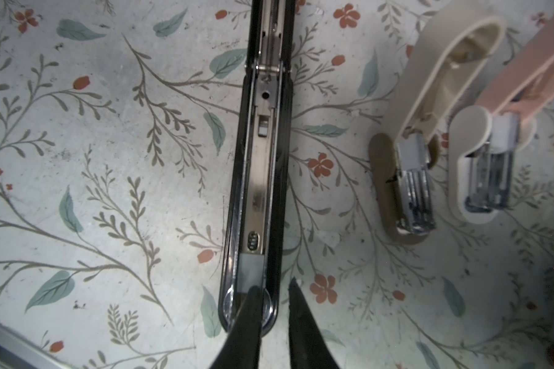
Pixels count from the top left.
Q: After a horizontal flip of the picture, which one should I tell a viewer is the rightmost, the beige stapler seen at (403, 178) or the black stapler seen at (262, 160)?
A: the black stapler
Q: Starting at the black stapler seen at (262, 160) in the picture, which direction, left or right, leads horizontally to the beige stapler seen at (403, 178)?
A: right
